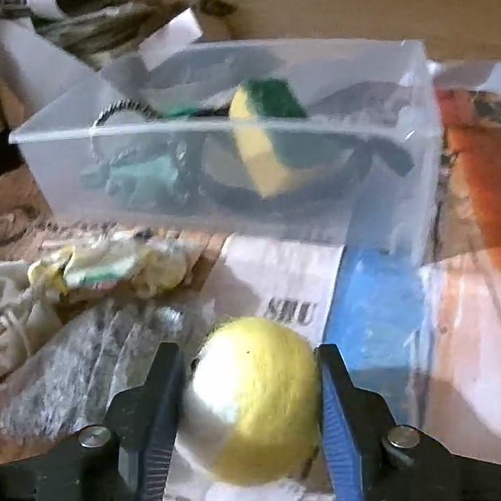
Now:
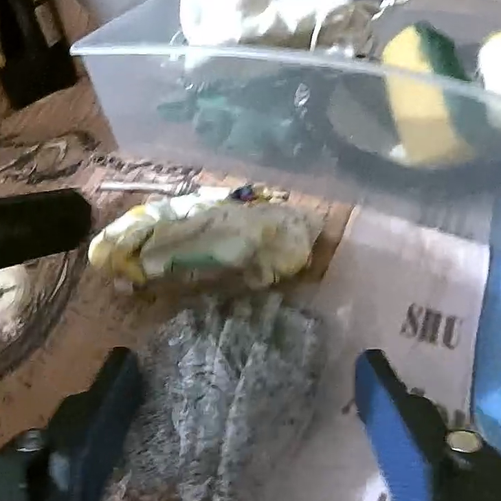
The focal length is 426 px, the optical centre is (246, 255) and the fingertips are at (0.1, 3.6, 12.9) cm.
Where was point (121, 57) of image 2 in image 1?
[48, 142]
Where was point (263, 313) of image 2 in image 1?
[145, 311]
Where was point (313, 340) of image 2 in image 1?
[180, 328]
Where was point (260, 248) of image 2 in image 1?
[145, 268]
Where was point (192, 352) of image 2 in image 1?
[93, 333]
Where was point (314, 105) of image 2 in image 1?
[191, 159]
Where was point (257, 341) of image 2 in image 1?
[137, 324]
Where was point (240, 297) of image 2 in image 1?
[131, 302]
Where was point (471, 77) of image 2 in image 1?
[309, 113]
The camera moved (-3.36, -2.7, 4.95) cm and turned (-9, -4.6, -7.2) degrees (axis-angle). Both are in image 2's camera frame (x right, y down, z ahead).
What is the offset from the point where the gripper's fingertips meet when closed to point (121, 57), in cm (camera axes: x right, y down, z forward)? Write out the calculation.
In image 1: (48, 142)
Lens distortion: too large to triangulate
Depth by eye ≈ 17.4 cm
Right of the camera ≈ -5.7 cm
Down from the camera ≈ -9.0 cm
From the fingertips = (right, down, depth) − fingertips = (-5.7, -9.0, 17.4) − (0.1, 3.6, 12.9) = (-5.8, -12.6, 4.5) cm
Between the fingers? no
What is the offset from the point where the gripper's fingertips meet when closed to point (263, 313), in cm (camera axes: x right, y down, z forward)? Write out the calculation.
In image 1: (145, 311)
Lens distortion: small
Without the rotation = (145, 311) rotated by (9, 4.6, 7.2) degrees = (179, 233)
Shift in x = 179 − 263 = -84 px
Pixels from centre = 179 − 246 = -67 px
Depth = (focal length × move right − pixels from centre × move ahead) / shift = (426 × (-3.36) − (-67) × 4.95) / (-84) = (-1431.36 − (-331.65)) / (-84) = -1099.71 / (-84) = 13.1 cm
Right of the camera = (x − centre x) × depth / focal length = (263 − 246) × 13.1 / 426 = 0.5 cm
Down from the camera = (y − centre y) × depth / focal length = (313 − 255) × 13.1 / 426 = 1.8 cm
From the fingertips = (right, down, depth) − fingertips = (0.5, 1.8, 13.1) − (0.1, 3.6, 12.9) = (0.4, -1.8, 0.2) cm
Between the fingers? maybe
